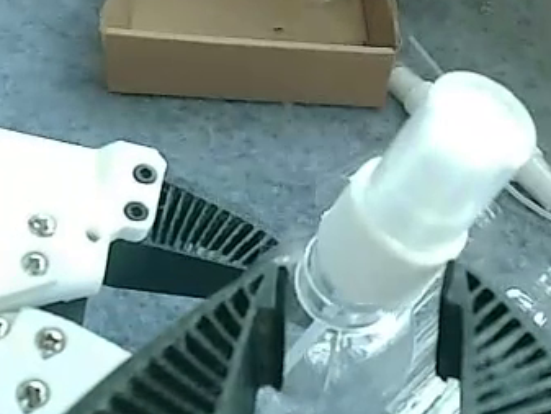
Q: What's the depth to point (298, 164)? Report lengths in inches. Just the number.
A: 14.9
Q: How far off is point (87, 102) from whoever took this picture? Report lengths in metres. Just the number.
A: 0.398
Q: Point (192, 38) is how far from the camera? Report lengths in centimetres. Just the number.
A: 37.4
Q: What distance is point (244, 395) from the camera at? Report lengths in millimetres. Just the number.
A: 108
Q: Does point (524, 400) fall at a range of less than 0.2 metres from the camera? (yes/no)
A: Yes.
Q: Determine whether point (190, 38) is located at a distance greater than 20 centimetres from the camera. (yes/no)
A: Yes.
